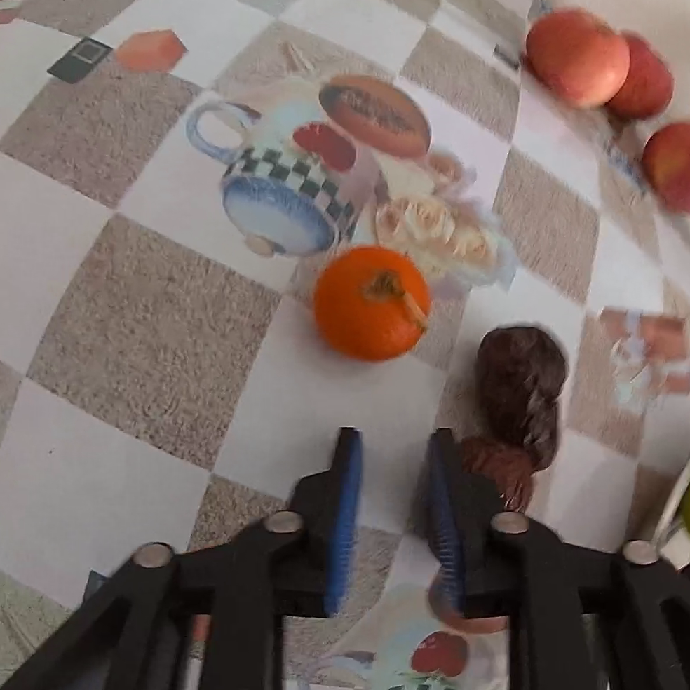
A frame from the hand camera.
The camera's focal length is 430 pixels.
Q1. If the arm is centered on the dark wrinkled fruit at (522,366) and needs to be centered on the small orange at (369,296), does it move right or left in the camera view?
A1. Left.

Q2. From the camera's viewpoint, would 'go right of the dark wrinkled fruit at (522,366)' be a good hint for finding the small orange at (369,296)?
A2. No.

